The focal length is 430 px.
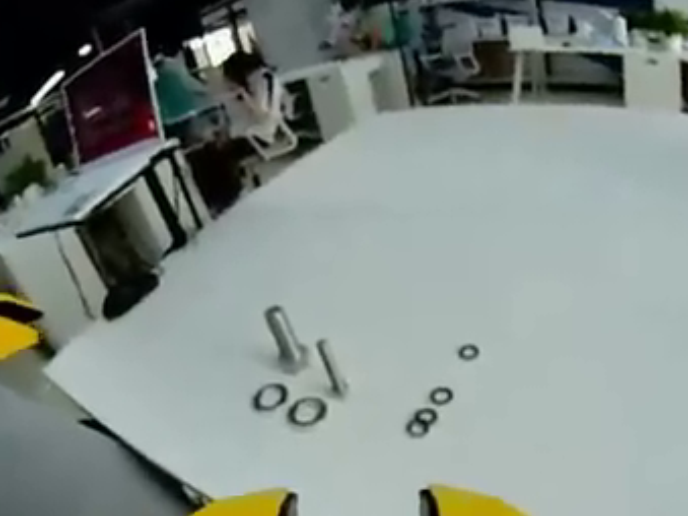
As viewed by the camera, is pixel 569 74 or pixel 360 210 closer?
pixel 360 210

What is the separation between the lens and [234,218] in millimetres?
840

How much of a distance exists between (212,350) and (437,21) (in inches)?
215.90

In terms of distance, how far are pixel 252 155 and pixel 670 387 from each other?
2.67 metres

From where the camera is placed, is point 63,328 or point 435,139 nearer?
point 435,139

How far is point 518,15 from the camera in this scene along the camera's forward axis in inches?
164.74

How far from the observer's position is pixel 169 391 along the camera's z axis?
429 millimetres

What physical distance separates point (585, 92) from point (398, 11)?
7.368 feet

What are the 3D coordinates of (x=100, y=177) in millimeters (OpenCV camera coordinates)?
(-488, -173, 762)

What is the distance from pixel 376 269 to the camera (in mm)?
534

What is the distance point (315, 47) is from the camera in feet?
18.76

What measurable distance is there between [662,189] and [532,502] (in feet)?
1.82

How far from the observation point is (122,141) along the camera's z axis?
0.81m

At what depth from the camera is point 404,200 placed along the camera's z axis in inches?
27.59

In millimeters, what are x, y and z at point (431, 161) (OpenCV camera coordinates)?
(173, -194, 833)

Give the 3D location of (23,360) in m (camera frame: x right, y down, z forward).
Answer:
(-2.015, 0.587, 2.095)

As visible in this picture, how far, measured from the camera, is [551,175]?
2.148 ft

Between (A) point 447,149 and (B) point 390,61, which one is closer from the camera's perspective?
(A) point 447,149

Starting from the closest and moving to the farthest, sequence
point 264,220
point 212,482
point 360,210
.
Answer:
point 212,482
point 360,210
point 264,220

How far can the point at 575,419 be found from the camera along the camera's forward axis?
0.28m

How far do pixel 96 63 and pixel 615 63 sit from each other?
5.00 meters

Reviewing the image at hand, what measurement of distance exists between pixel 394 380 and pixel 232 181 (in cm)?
250.9

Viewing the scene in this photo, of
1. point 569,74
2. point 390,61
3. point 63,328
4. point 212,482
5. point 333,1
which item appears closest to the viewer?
point 212,482
